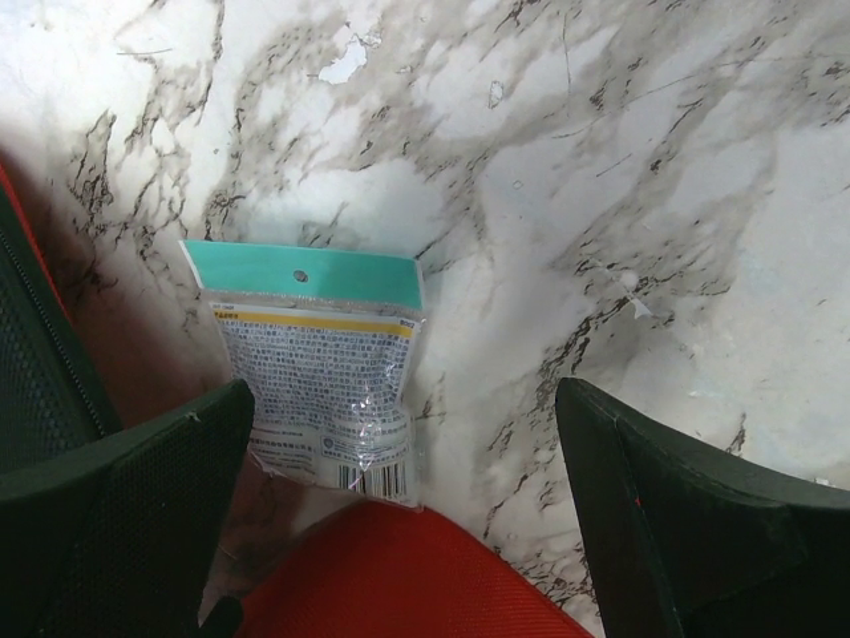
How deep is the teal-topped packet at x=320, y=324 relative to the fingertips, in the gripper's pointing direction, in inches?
0.9 in.

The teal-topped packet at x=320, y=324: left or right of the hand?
Left.

